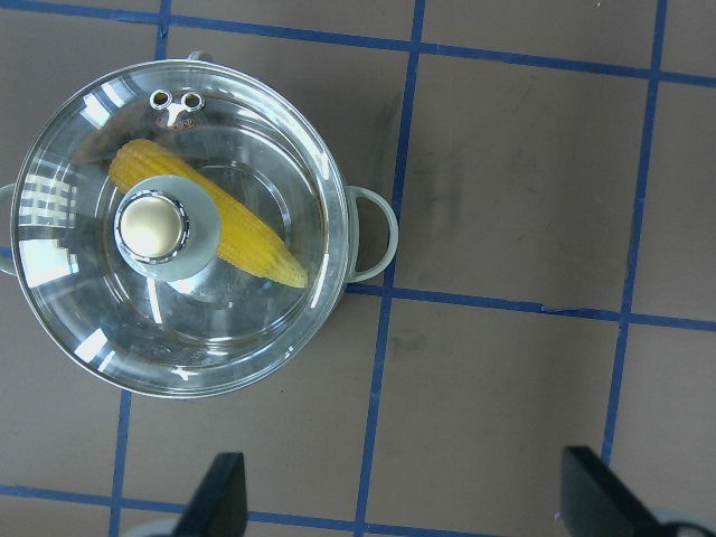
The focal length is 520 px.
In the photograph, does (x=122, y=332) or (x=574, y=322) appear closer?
(x=122, y=332)

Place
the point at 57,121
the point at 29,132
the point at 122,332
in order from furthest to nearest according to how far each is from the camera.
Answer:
the point at 29,132 → the point at 122,332 → the point at 57,121

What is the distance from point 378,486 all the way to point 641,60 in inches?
19.30

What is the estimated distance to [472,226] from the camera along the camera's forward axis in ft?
1.656

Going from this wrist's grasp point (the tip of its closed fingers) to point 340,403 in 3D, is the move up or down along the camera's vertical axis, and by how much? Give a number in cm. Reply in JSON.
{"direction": "down", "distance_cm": 7.6}

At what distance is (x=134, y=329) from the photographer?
0.420m

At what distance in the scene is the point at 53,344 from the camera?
504mm

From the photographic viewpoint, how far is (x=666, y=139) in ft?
1.652

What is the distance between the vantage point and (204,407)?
0.508m

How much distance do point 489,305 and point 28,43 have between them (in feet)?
1.680

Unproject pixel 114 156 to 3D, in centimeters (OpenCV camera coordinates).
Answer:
(-19.7, -8.6, 40.6)

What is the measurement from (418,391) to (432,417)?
0.030m

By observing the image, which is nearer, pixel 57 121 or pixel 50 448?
pixel 57 121

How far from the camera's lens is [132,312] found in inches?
16.94

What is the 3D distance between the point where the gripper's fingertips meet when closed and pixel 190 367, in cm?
27.4

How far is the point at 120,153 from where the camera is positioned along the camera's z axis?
15.94 inches

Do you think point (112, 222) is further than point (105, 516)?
No

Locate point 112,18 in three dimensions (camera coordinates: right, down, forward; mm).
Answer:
(-241, -236, 492)

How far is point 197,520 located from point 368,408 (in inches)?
16.20

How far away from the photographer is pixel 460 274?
0.507m

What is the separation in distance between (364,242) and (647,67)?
0.323 meters

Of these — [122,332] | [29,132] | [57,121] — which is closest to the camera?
[57,121]

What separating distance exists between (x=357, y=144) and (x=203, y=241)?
22.2 cm

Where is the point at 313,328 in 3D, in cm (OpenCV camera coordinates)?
(-3.8, 4.7, 38.6)

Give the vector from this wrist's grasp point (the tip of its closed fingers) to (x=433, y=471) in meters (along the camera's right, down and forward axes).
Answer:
(0.058, 0.145, 0.354)

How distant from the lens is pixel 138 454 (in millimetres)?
510

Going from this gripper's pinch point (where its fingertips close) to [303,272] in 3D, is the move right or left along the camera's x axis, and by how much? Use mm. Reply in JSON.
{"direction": "left", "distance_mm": 61}
